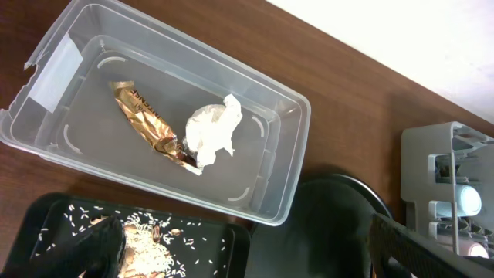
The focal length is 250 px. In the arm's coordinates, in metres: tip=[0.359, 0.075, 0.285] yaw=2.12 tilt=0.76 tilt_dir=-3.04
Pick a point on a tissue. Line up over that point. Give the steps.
Tissue: pixel (213, 122)
Spot straight below the gripper: (168, 202)
Error right in the picture ≈ 0.049 m
Error up in the picture ≈ 0.113 m
Picture right, in the arm's axes = (cos(yaw), sin(yaw)) = (cos(2.12), sin(2.12)) = (-0.522, 0.853)
Picture up, in the arm's axes = (-sin(yaw), cos(yaw)) = (-0.853, -0.522)
Move = error right · picture right + error up · picture up = 0.049 · (-0.522, 0.853) + 0.113 · (-0.853, -0.522) = (-0.122, -0.017) m
New position = tip + move = (0.359, 0.075) + (-0.122, -0.017) = (0.237, 0.058) m
Distance to move = √((-0.122)² + (-0.017)²) = 0.123 m
Lined up already (within 0.02 m)? 0.123 ≥ 0.02, so no
